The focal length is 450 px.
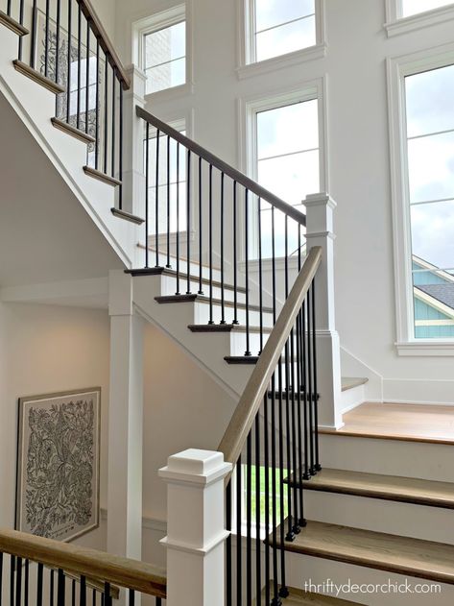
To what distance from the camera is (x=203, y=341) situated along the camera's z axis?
2617 mm

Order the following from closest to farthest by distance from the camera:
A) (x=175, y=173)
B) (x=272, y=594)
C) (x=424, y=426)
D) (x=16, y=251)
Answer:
(x=272, y=594), (x=424, y=426), (x=16, y=251), (x=175, y=173)

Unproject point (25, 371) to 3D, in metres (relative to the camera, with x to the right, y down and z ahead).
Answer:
(-1.65, 0.56, 3.70)

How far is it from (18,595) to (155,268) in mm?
1751

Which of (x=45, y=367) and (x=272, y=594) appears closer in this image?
(x=272, y=594)

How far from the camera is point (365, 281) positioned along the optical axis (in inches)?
146

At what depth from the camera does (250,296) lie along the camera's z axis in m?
4.07

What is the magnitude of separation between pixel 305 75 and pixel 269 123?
52cm

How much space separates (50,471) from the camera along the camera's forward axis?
3.83 m

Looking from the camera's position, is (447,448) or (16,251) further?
(16,251)

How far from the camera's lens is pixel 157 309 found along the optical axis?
279 centimetres

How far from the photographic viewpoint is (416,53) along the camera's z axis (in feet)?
11.9

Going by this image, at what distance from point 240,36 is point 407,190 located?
2.32 meters

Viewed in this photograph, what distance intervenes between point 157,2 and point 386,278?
4.02 m

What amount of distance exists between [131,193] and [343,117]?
2092mm

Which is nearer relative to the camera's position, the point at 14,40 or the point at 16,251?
the point at 14,40

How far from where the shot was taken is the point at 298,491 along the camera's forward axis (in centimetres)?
217

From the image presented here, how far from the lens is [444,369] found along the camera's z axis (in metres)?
3.37

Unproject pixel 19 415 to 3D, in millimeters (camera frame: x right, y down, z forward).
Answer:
(-1662, 900, 3635)

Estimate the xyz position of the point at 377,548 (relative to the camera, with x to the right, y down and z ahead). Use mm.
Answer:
(616, 1005, 1854)

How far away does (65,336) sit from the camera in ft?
13.3

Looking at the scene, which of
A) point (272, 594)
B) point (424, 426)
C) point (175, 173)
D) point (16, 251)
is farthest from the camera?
point (175, 173)

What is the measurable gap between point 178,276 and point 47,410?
77.7 inches
